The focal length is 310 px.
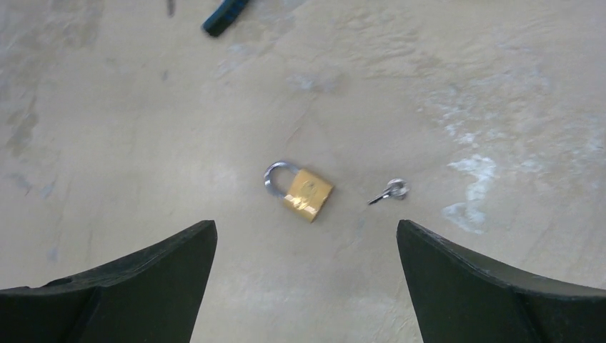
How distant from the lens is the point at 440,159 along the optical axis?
0.801 ft

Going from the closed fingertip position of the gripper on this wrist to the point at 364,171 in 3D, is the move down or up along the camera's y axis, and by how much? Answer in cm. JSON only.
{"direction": "up", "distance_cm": 3.0}

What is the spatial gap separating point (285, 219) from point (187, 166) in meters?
0.109

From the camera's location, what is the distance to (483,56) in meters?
0.238

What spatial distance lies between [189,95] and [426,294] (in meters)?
0.273

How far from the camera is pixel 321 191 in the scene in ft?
0.835

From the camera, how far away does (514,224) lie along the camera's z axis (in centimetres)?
23.1

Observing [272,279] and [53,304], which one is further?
[272,279]

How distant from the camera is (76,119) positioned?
1.085 feet

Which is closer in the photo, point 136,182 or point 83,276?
point 83,276

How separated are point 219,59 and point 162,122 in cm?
8.4

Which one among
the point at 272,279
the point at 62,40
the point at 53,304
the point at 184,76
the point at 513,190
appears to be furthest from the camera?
the point at 62,40

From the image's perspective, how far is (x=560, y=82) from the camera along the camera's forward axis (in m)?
0.225

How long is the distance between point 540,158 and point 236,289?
0.271 meters

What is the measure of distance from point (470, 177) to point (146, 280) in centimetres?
23.1

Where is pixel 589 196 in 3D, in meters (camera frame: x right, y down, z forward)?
(0.202, 0.015, 0.220)

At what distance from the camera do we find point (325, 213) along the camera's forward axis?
0.870 ft

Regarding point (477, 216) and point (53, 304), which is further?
point (477, 216)

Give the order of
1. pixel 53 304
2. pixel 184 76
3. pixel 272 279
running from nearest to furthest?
1. pixel 53 304
2. pixel 272 279
3. pixel 184 76

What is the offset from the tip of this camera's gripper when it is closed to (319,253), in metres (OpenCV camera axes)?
(0.011, 0.040, 0.117)

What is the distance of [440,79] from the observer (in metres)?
0.245

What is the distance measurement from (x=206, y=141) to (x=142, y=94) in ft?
0.289

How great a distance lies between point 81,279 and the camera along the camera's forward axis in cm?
7.4

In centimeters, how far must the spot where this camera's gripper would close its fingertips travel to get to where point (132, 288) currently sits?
8.2

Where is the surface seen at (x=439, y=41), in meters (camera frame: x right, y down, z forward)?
(0.105, -0.107, 0.246)

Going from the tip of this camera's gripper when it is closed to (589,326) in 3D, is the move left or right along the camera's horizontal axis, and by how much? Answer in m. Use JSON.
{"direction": "right", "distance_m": 0.047}

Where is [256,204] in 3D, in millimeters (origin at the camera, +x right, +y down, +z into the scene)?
(-47, 25, 280)
